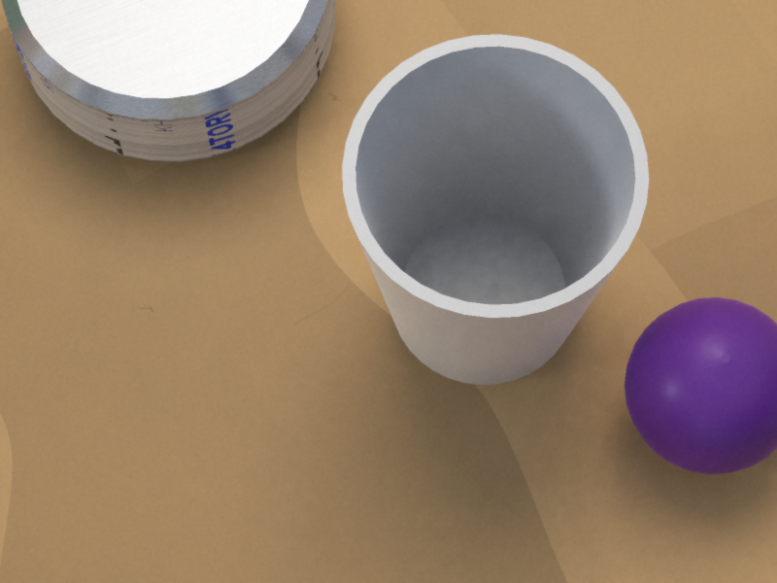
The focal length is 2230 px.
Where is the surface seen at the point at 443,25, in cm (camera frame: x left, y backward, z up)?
(-1.5, -59.6, 7.1)

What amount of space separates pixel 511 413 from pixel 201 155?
0.343ft

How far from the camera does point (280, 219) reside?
1.896ft

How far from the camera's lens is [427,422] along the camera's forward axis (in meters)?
0.559

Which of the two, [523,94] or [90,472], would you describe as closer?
[523,94]

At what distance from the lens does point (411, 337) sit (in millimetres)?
541

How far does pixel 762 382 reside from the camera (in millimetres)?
520

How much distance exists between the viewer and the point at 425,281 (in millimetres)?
568

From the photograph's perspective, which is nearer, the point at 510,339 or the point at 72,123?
the point at 510,339

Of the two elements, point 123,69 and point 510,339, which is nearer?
point 510,339

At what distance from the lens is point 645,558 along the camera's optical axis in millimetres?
547

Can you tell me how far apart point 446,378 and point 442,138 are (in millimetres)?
65

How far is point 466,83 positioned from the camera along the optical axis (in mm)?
517

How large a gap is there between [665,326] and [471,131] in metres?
0.066

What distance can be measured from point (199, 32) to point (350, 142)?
0.259 feet

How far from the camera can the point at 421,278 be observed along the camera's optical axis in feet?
1.863

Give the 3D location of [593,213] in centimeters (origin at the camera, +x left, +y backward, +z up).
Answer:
(-4.9, -53.2, 1.9)
